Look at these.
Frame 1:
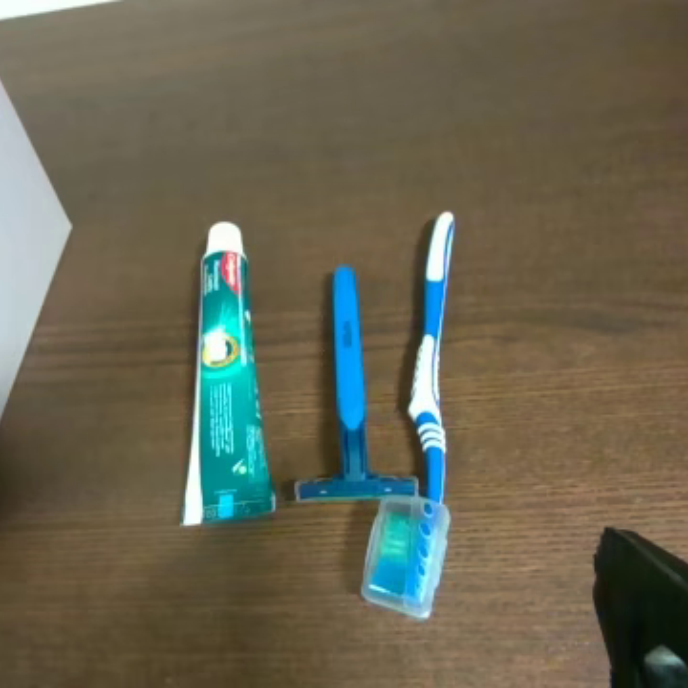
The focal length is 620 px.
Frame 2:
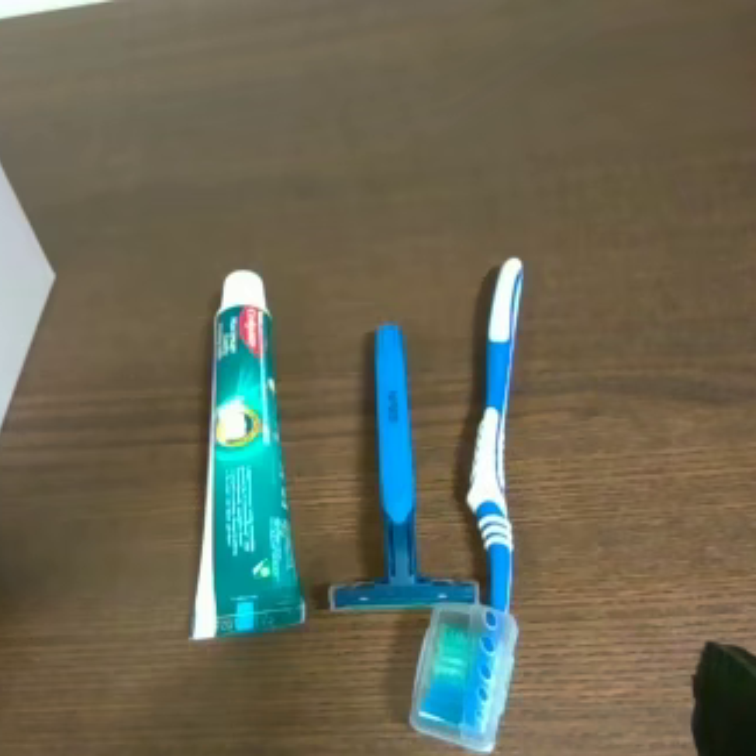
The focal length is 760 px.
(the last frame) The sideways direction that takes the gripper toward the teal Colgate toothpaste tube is left.
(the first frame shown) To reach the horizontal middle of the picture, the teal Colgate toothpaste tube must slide right.
